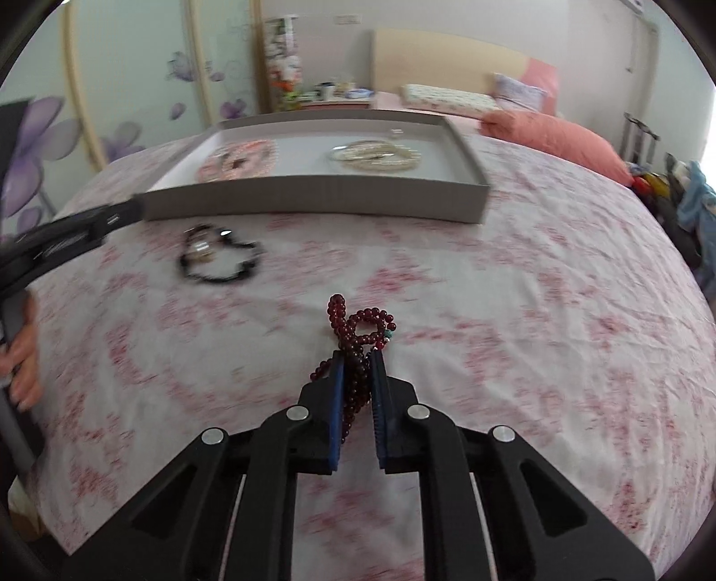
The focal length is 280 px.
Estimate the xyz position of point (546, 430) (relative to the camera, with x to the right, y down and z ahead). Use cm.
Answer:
(9.4, 7.0, 10.1)

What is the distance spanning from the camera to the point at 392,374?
12.6 centimetres

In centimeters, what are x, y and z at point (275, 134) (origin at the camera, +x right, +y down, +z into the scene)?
(-11.4, -21.8, 33.0)

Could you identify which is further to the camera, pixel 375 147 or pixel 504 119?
pixel 504 119

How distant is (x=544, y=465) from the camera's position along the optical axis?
46 millimetres

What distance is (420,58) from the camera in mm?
1431

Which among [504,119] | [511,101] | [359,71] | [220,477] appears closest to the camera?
[220,477]

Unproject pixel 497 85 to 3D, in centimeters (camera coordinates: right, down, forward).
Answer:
(102.4, -151.0, 142.3)

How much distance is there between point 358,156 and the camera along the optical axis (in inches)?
10.47

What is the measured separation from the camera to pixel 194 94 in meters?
1.024

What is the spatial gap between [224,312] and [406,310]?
105mm

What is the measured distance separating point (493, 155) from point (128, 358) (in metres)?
0.430

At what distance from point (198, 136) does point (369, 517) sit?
42.2 cm

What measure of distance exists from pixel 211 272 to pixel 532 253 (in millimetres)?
233

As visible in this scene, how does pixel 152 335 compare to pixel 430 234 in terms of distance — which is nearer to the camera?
pixel 152 335

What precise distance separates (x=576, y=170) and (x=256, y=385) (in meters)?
0.514

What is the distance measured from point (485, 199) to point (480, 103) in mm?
1795

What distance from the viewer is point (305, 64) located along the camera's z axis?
1.592 metres

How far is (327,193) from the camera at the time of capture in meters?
0.190

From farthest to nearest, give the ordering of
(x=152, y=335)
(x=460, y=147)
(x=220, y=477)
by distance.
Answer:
(x=460, y=147)
(x=152, y=335)
(x=220, y=477)

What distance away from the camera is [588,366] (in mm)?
120

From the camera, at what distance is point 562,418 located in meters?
0.103

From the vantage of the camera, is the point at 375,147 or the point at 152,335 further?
the point at 375,147
